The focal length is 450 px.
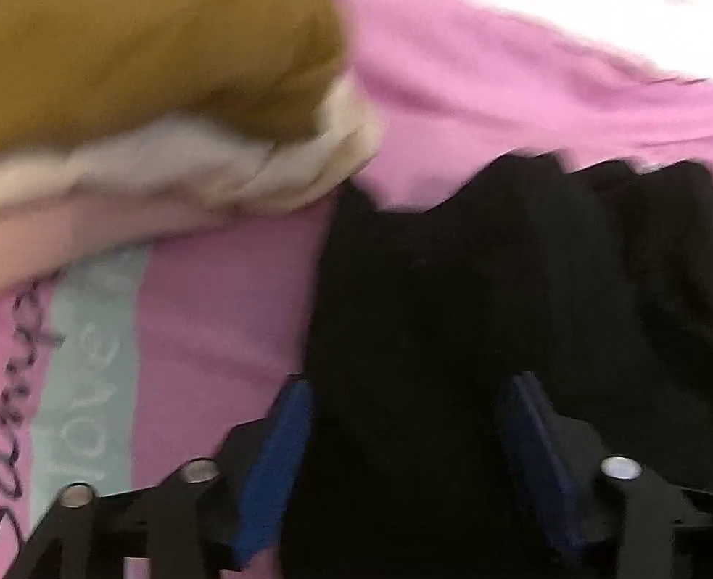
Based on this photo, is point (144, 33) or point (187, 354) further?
point (187, 354)

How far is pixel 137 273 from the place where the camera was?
0.638 feet

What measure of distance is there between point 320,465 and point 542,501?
0.237ft

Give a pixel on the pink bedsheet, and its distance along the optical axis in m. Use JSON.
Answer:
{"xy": [206, 353], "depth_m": 0.178}

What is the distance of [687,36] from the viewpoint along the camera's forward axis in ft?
0.994

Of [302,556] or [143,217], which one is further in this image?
[143,217]

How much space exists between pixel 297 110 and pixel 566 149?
0.233m

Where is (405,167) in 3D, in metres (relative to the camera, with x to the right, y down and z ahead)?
(0.029, -0.075, 0.264)

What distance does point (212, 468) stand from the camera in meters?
0.079

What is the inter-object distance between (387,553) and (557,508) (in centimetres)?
6.1

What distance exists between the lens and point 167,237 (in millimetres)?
209

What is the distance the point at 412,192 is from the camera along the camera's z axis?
0.825ft

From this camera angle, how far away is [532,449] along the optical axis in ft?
0.297

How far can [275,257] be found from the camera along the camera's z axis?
0.213 metres

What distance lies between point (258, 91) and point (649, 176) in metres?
0.186

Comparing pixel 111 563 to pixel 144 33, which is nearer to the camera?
pixel 111 563

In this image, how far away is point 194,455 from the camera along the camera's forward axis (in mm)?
153

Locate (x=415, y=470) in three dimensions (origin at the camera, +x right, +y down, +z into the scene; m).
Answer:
(0.016, 0.052, 0.120)
